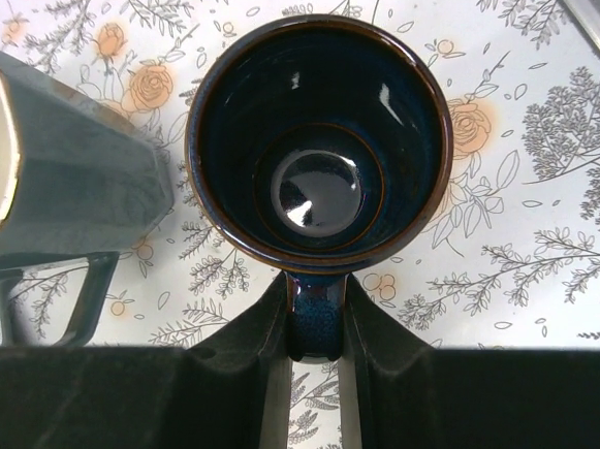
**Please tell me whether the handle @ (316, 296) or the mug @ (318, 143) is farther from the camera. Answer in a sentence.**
Between the handle @ (316, 296) and the mug @ (318, 143), the one lying at greater depth is the mug.

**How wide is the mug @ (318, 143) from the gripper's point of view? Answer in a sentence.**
The mug @ (318, 143) has a width of 6.0 cm.

